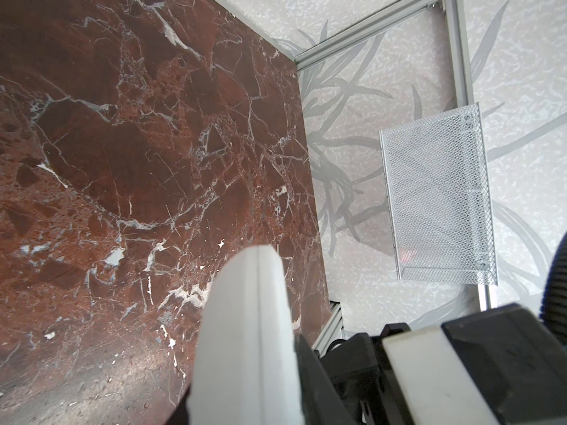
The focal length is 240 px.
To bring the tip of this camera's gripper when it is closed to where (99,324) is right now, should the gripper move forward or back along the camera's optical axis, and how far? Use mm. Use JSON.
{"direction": "forward", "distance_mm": 125}

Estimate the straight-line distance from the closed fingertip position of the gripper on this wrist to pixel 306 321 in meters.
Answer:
0.550

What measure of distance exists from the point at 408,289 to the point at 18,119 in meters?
0.827

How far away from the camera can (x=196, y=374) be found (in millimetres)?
65

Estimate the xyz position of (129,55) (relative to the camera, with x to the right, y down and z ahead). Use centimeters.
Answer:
(-18.6, -17.7, 26.8)

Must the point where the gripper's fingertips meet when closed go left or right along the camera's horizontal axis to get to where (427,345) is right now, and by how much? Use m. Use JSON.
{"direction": "right", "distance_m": 0.059}

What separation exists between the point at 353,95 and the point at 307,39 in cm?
19.3

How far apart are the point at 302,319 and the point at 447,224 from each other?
0.418m

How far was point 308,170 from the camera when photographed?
27.53 inches

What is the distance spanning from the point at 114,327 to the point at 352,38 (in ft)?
2.572

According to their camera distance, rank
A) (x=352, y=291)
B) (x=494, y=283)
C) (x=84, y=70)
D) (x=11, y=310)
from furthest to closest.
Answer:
(x=352, y=291), (x=494, y=283), (x=84, y=70), (x=11, y=310)

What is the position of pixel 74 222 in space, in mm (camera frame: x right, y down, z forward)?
(-200, 9, 208)

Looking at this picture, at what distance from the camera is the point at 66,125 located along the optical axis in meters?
0.210

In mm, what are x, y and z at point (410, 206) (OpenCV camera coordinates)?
(329, -15, 665)

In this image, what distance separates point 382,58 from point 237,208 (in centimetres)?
56.0

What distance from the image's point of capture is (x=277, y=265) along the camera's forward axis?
8.9cm

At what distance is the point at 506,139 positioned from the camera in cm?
57.5

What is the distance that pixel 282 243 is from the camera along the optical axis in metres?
0.539

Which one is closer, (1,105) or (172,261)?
(1,105)

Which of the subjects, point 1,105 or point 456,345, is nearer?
point 456,345

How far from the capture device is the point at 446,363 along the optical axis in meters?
0.081

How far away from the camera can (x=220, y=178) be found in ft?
1.267

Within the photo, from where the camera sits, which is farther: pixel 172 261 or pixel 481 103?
pixel 481 103

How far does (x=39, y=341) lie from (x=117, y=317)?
0.062m

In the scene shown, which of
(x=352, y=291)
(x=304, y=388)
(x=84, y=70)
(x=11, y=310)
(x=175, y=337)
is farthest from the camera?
(x=352, y=291)

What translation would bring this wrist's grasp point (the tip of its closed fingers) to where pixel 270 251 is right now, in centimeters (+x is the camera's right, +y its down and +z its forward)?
(0.5, -3.6, -0.1)

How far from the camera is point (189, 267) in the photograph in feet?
1.036
